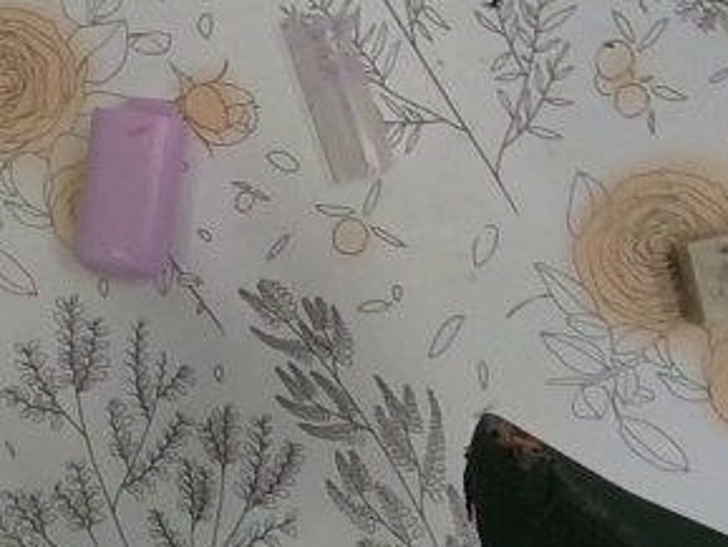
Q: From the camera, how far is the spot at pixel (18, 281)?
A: 25.2 cm
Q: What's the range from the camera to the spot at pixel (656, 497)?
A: 26.2 cm
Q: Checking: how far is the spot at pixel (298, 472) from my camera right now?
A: 25.8 cm
